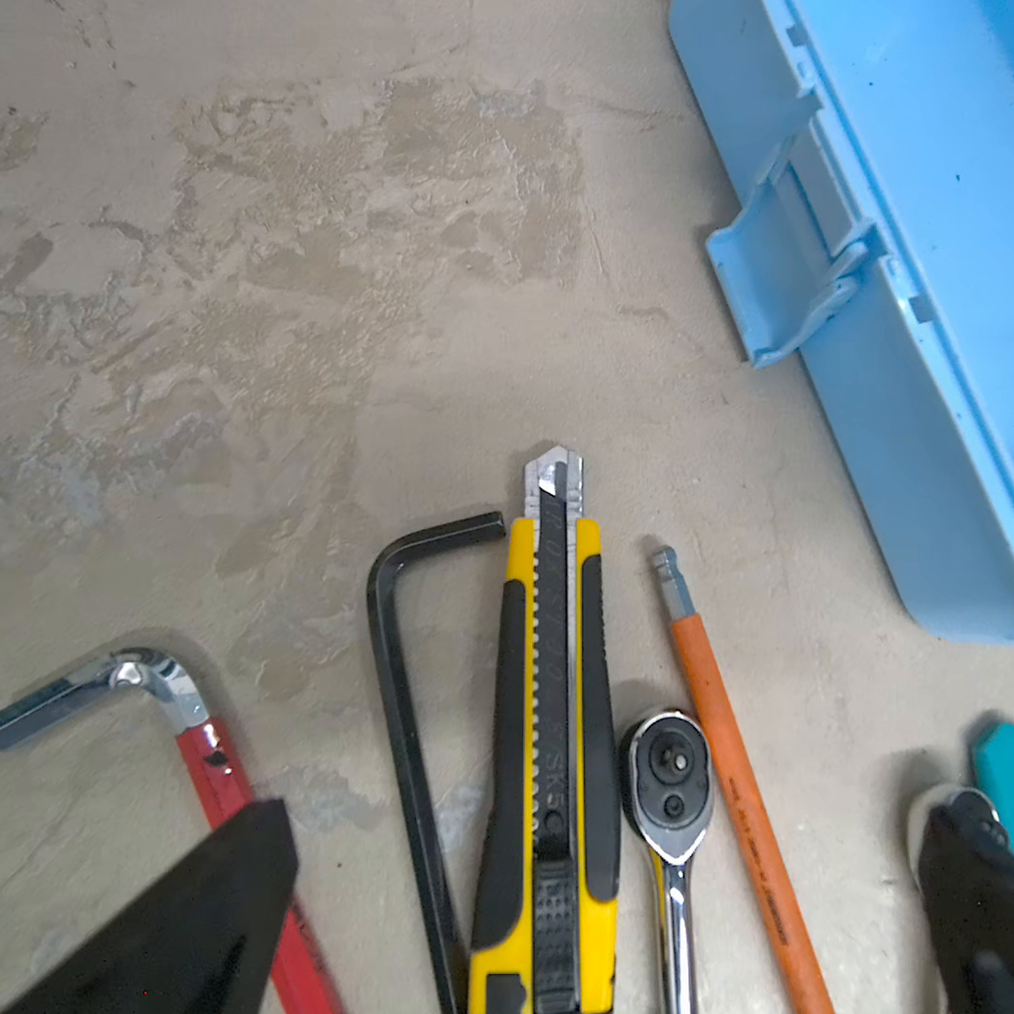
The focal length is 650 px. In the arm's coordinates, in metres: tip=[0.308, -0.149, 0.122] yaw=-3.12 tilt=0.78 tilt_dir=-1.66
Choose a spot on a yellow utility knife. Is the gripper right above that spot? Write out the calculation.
Yellow utility knife: at (543, 933)
Spot straight below the gripper: (558, 772)
Error right in the picture ~ -0.004 m
Error up in the picture ~ -0.036 m
Picture right, in the arm's axes = (cos(yaw), sin(yaw)) = (cos(-3.12), sin(-3.12)) = (-1.000, -0.022)
Picture up, in the arm's axes = (-sin(yaw), cos(yaw)) = (0.022, -1.000)
Move = error right * picture right + error up * picture up = -0.004 * (-1.000, -0.022) + (-0.036) * (0.022, -1.000) = (0.003, 0.036) m
Goal = tip + move = (0.308, -0.149) + (0.003, 0.036) = (0.311, -0.113) m
Distance to move = sqrt(0.003**2 + 0.036**2) = 0.036 m
Lined up (within 0.02 m)? 0.036 >= 0.02, so no
